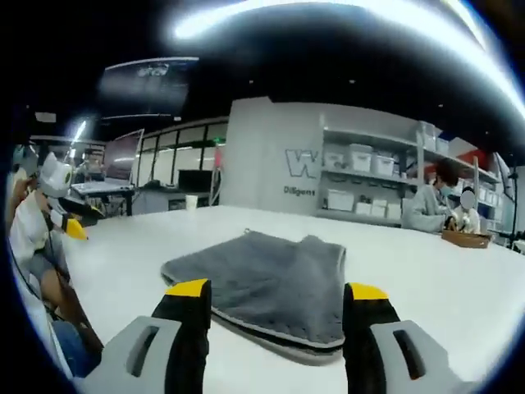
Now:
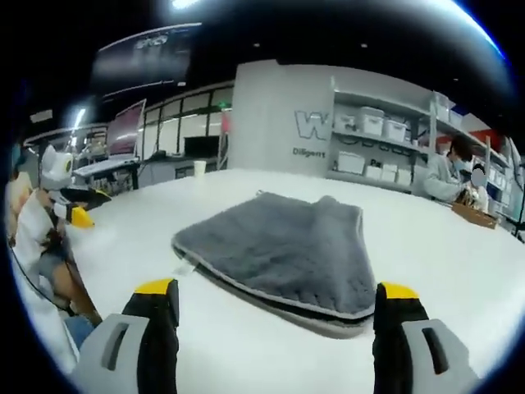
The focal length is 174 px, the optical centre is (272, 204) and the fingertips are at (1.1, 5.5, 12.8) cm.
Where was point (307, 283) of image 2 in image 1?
[282, 314]
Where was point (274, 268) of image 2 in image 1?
[253, 301]
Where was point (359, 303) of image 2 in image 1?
[332, 334]
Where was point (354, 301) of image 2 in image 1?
[326, 332]
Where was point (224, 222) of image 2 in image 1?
[211, 256]
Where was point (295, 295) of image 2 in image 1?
[270, 325]
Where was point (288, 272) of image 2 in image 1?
[265, 305]
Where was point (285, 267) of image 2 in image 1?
[264, 300]
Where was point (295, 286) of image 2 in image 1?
[271, 316]
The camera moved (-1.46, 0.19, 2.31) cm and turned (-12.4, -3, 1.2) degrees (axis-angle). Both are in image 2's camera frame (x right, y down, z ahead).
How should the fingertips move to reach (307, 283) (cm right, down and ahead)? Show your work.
In image 1: (282, 314)
Lens distortion: too large to triangulate
Depth: about 17.0 cm
Right of the camera: about 3.7 cm
Down from the camera: about 8.4 cm
Offset = (right, down, depth) - fingertips = (3.7, 8.4, 17.0) - (1.1, 5.5, 12.8) = (2.6, 2.9, 4.2) cm
Between the fingers? no
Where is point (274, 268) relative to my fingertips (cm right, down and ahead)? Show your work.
In image 1: (253, 301)
Lens distortion: too large to triangulate
Depth: about 20.9 cm
Right of the camera: about 0.3 cm
Down from the camera: about 8.0 cm
Offset = (right, down, depth) - fingertips = (0.3, 8.0, 20.9) - (1.1, 5.5, 12.8) = (-0.8, 2.5, 8.1) cm
Between the fingers? no
